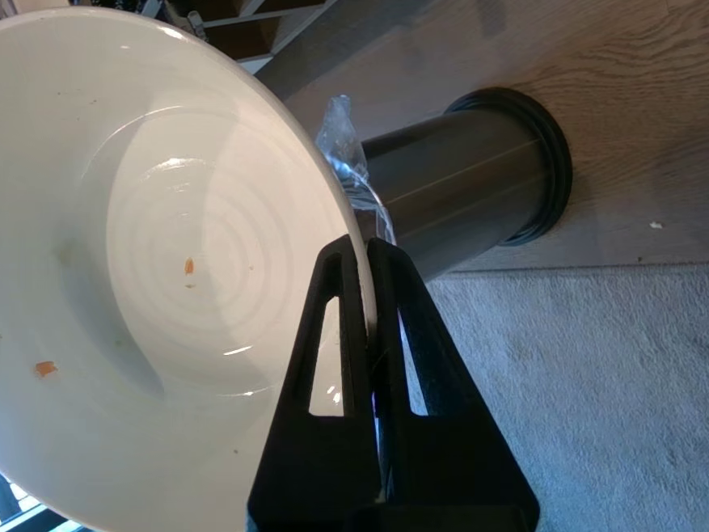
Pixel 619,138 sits 62.9 cm from the camera.
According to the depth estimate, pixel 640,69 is 58.6 cm from the camera.
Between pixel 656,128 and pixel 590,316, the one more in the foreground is pixel 656,128.
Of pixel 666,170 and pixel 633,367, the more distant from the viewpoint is pixel 633,367.
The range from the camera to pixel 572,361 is 78.9 cm.
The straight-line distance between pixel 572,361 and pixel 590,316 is 8.6 cm.
